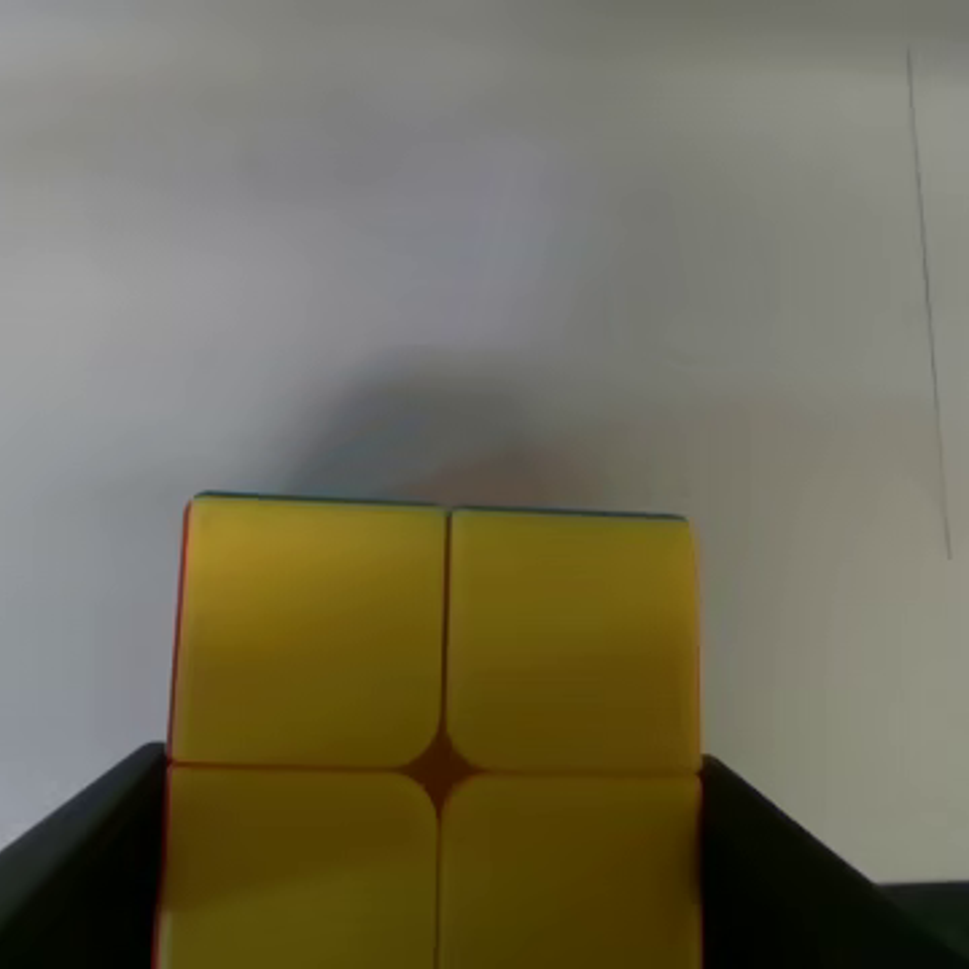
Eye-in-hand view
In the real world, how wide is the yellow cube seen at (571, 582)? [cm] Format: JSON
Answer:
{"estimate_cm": 2.6}
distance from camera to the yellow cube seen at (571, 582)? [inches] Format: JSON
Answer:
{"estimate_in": 3.6}
